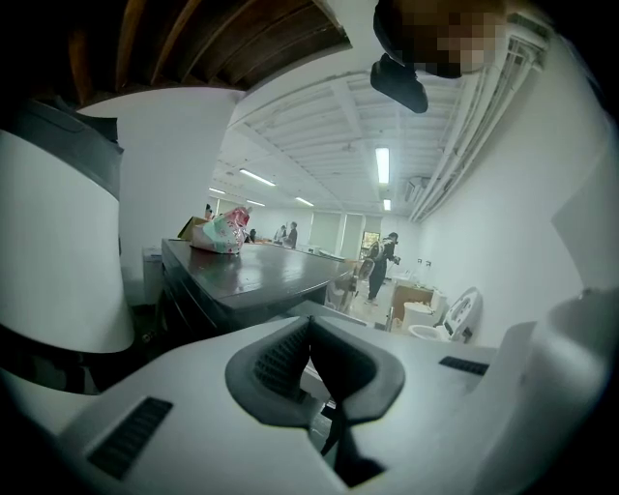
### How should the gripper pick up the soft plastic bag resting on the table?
Pinch its top gently, without squeezing hard.

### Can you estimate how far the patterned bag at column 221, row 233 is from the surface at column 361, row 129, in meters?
2.26

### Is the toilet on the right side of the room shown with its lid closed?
No, its lid is raised.

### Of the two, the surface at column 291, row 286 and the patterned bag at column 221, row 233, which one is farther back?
patterned bag at column 221, row 233

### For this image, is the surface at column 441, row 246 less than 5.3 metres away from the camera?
yep

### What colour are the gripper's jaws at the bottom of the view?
Black.

